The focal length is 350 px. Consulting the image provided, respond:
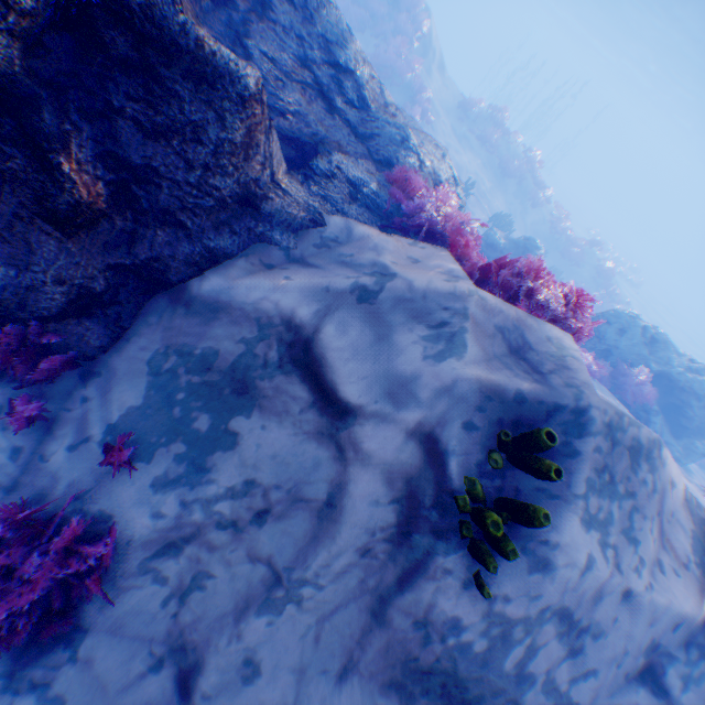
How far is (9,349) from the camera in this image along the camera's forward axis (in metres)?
3.09

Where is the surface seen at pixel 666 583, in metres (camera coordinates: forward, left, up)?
(3.07, -2.74, -2.01)

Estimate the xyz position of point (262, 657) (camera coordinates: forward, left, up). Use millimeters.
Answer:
(2809, 715, -2427)

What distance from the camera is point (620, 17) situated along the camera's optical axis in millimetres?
31875

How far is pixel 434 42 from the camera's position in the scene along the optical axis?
19.7 m

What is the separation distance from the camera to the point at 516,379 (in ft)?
10.0

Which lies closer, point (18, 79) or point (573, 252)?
point (18, 79)

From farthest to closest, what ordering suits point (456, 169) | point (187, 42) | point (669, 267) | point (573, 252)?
point (669, 267) > point (573, 252) > point (456, 169) > point (187, 42)

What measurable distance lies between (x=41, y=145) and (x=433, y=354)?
11.2 ft

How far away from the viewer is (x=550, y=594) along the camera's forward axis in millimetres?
2707

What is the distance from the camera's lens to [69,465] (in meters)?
3.22

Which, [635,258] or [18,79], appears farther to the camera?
[635,258]

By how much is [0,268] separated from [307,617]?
3.73 m

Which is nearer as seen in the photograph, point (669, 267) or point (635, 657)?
point (635, 657)

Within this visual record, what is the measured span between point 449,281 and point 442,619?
2.88m

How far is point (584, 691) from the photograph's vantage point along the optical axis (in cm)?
291

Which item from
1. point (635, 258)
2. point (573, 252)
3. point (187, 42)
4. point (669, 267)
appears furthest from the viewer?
point (669, 267)

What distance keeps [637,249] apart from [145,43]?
7267 centimetres

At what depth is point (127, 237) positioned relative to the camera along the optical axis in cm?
320

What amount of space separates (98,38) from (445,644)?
517cm

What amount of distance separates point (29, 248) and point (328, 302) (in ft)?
8.12

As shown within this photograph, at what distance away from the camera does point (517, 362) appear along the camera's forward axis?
3205 millimetres

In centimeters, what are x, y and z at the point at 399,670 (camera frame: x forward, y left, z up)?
(277, -37, -249)
